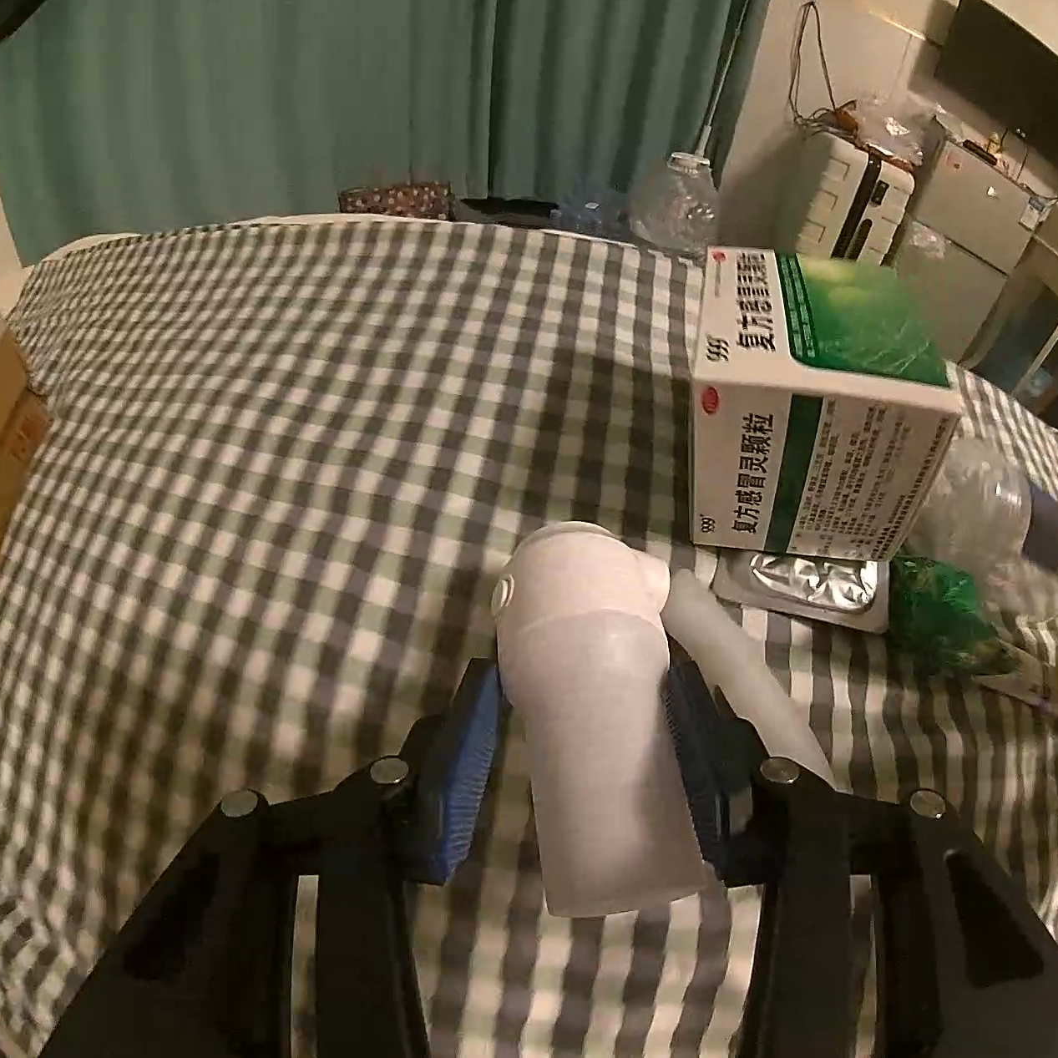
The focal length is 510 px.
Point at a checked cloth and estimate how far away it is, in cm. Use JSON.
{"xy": [310, 432], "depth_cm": 18.8}
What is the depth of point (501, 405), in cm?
20.6
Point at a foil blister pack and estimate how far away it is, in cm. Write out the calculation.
Location: (811, 579)
Edges: (798, 617), (803, 557)
Size in the image = √((803 − 798)² + (617 − 557)²) = 60 px
Physical size ≈ 2.1 cm
Depth = focal length × physical size ÷ size in the image = 510 × 2.1 ÷ 60 = 17.9 cm
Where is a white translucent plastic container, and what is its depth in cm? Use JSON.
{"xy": [602, 725], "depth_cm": 9.7}
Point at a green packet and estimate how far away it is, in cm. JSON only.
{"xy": [936, 616], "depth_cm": 14.5}
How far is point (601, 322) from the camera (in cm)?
24.2
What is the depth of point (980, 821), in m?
0.129
